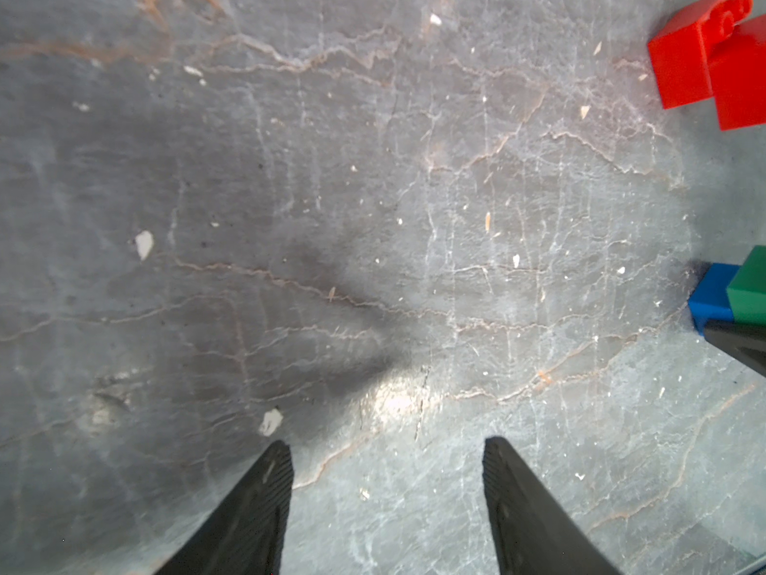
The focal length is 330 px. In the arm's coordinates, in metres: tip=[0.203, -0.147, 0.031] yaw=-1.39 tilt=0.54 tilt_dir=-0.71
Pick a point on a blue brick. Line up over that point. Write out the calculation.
Blue brick: pixel (709, 304)
Going straight down, the gripper lands at: (358, 421)
Error right in the image ≈ 0.211 m
Error up in the image ≈ 0.021 m
Image right, in the arm's axes = (cos(yaw), sin(yaw)) = (cos(-1.39), sin(-1.39)) = (0.180, -0.984)
Image up, in the arm's axes = (-sin(yaw), cos(yaw)) = (0.984, 0.180)
Move = error right × image right + error up × image up = 0.211 × (0.180, -0.984) + 0.021 × (0.984, 0.180) = (0.059, -0.204) m
Goal = tip + move = (0.203, -0.147) + (0.059, -0.204) = (0.262, -0.351) m
Distance to move = √(0.059² + (-0.204)²) = 0.212 m
Lined up to begin with (within 0.02 m)? 0.212 ≥ 0.02, so no
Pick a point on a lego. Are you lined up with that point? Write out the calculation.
Lego: pixel (680, 48)
Going straight down, the gripper lands at: (358, 421)
Error right in the image ≈ 0.146 m
Error up in the image ≈ 0.135 m
Image right, in the arm's axes = (cos(yaw), sin(yaw)) = (cos(-1.39), sin(-1.39)) = (0.180, -0.984)
Image up, in the arm's axes = (-sin(yaw), cos(yaw)) = (0.984, 0.180)
Move = error right × image right + error up × image up = 0.146 × (0.180, -0.984) + 0.135 × (0.984, 0.180) = (0.159, -0.119) m
Goal = tip + move = (0.203, -0.147) + (0.159, -0.119) = (0.362, -0.266) m
Distance to move = √(0.159² + (-0.119)²) = 0.199 m
Lined up (within 0.02 m)? 0.199 ≥ 0.02, so no
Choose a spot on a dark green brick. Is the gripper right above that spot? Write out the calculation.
Dark green brick: pixel (755, 285)
Going straight down, the gripper lands at: (358, 421)
Error right in the image ≈ 0.212 m
Error up in the image ≈ 0.035 m
Image right, in the arm's axes = (cos(yaw), sin(yaw)) = (cos(-1.39), sin(-1.39)) = (0.180, -0.984)
Image up, in the arm's axes = (-sin(yaw), cos(yaw)) = (0.984, 0.180)
Move = error right × image right + error up × image up = 0.212 × (0.180, -0.984) + 0.035 × (0.984, 0.180) = (0.073, -0.202) m
Goal = tip + move = (0.203, -0.147) + (0.073, -0.202) = (0.276, -0.349) m
Distance to move = √(0.073² + (-0.202)²) = 0.215 m
Lined up (within 0.02 m)? 0.215 ≥ 0.02, so no
